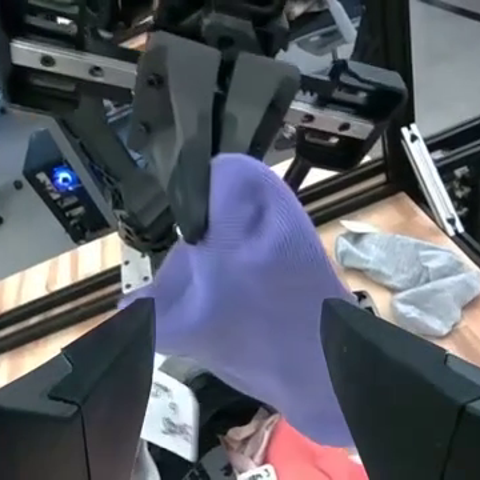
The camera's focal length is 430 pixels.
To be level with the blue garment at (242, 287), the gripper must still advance 3.9 centimetres.
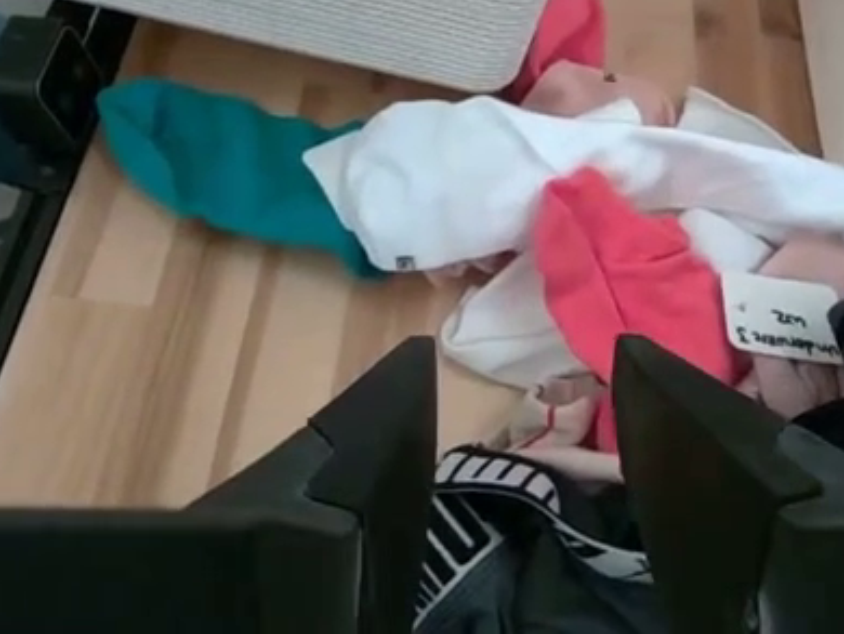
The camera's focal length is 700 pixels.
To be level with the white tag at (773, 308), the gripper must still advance 15.6 centimetres.
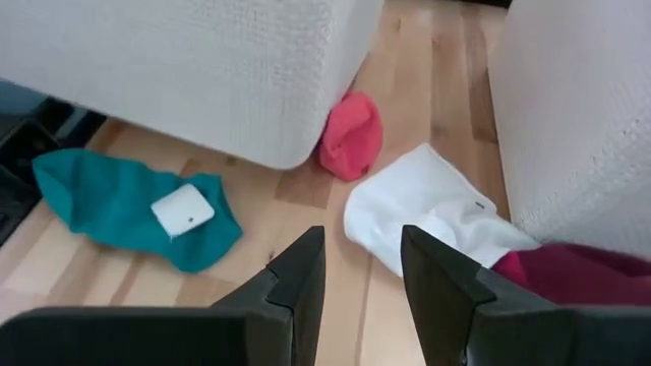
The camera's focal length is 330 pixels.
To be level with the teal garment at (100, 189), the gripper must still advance 14.8 centimetres.
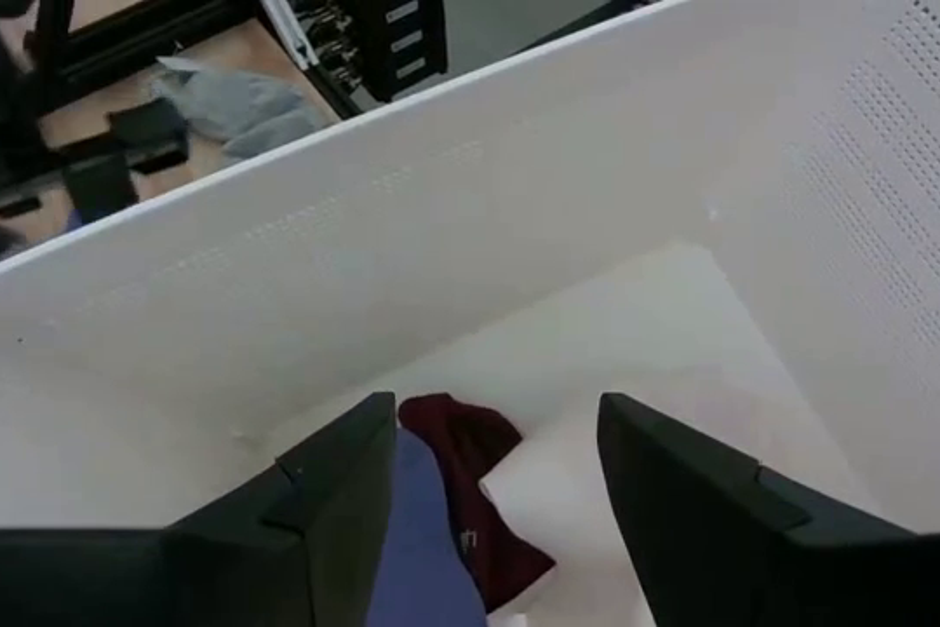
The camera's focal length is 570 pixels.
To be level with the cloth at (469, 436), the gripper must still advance 17.9 centimetres.
